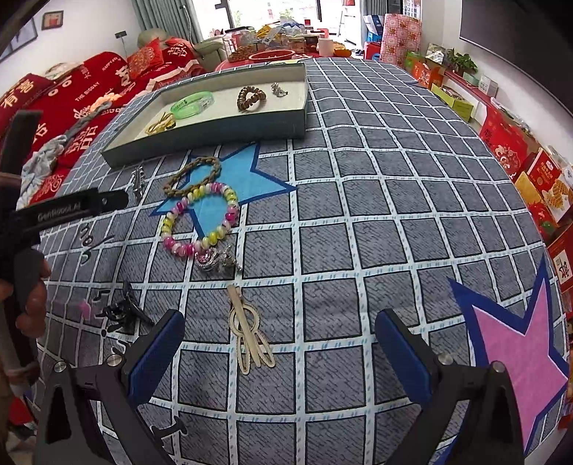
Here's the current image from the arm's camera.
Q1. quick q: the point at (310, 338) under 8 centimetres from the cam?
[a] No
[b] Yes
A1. a

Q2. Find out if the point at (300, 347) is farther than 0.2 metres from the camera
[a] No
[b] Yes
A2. a

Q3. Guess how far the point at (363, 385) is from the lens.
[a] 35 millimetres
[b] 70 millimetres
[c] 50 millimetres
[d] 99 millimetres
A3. d

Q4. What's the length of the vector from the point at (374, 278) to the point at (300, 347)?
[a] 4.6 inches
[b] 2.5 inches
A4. b

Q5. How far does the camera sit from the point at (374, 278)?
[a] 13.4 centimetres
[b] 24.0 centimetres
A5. a

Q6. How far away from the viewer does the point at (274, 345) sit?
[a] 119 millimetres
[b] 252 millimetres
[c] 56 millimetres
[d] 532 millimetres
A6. a

